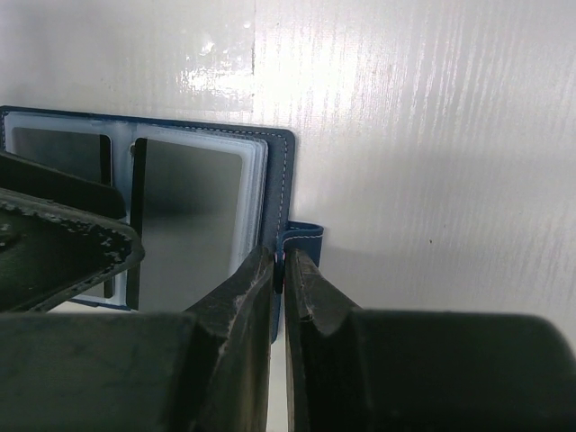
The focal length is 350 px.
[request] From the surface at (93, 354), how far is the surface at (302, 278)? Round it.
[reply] 3 inches.
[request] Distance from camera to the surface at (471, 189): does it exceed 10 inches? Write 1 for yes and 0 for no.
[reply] 0
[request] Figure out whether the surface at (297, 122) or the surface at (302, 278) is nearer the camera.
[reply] The surface at (302, 278).
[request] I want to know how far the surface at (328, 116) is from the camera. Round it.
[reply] 6 inches.
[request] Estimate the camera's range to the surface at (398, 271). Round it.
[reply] 6 inches.
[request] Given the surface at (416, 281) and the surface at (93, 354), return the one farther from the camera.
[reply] The surface at (416, 281).
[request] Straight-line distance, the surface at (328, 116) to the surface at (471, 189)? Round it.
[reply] 3 inches.
